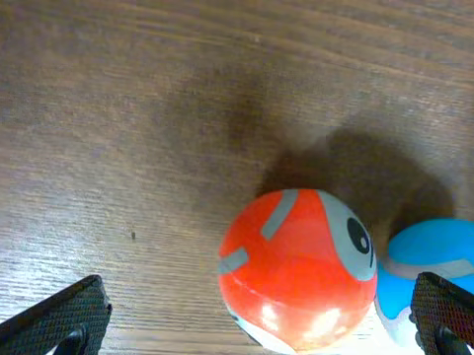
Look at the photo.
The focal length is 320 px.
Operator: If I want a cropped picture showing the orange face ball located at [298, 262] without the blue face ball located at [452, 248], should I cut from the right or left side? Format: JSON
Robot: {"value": "right"}
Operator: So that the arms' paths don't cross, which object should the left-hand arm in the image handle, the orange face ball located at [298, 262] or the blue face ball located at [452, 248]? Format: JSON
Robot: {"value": "the orange face ball"}
